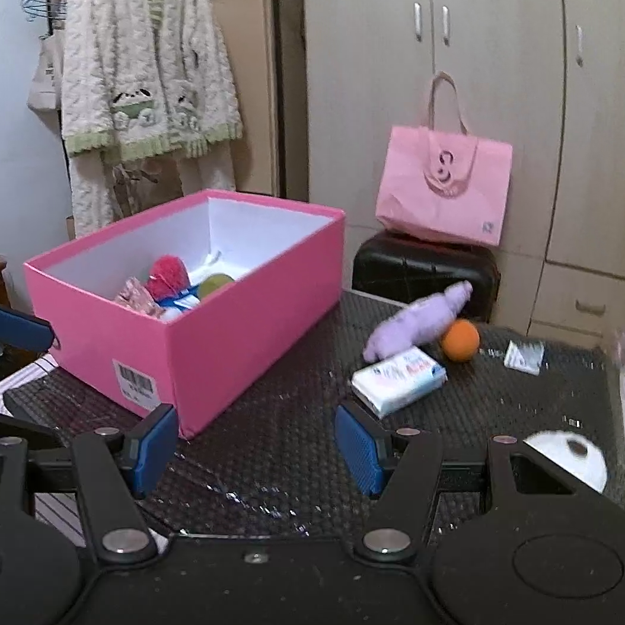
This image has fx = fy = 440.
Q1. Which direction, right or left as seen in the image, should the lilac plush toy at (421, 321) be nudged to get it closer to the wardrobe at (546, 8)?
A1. Right.

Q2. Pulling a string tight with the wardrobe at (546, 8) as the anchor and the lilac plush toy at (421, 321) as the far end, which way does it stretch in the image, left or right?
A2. Left.

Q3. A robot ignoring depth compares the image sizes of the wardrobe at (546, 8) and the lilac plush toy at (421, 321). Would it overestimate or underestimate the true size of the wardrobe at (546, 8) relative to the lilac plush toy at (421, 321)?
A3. Underestimate.

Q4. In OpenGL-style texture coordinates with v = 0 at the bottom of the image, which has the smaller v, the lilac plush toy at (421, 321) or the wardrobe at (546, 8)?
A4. The lilac plush toy.

